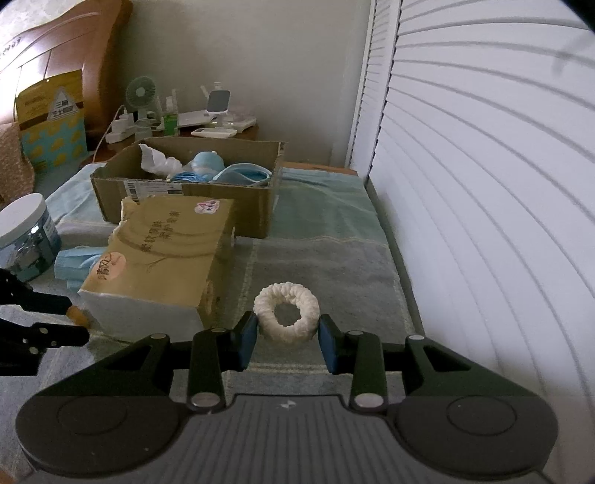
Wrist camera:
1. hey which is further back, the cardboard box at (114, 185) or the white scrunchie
cardboard box
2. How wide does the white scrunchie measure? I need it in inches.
1.2
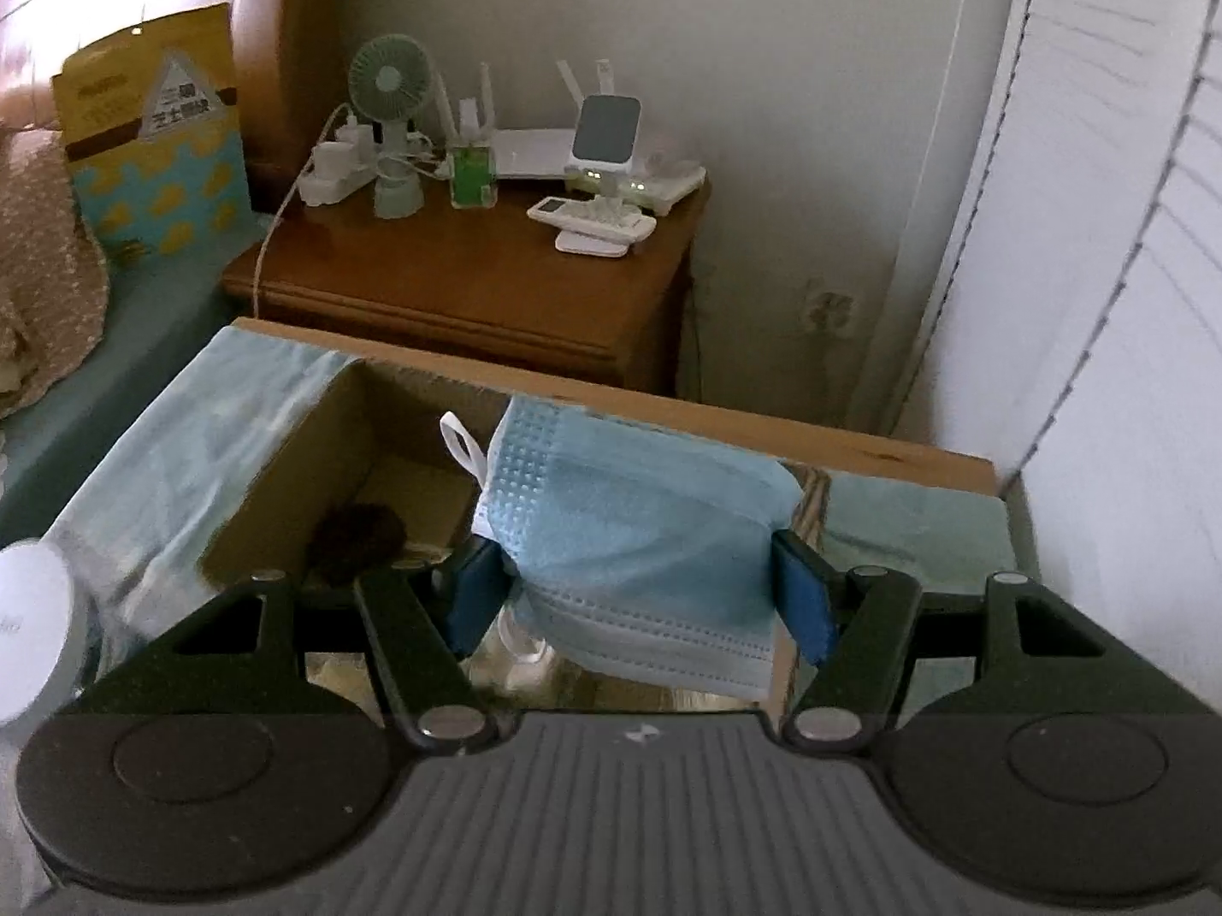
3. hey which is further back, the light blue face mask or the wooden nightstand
wooden nightstand
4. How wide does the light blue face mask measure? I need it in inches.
2.3
